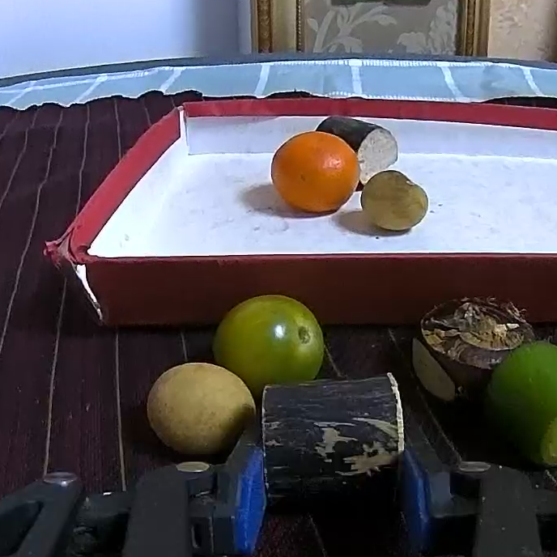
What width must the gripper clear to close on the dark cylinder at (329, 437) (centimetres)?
Roughly 3.2 cm.
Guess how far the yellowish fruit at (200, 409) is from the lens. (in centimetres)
Somewhere near 16.0 cm.
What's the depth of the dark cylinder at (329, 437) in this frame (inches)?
Somewhere near 5.4 in.
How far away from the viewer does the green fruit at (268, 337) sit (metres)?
0.179 m or so.
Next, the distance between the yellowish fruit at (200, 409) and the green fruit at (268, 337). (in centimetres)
Close to 3.1 cm.
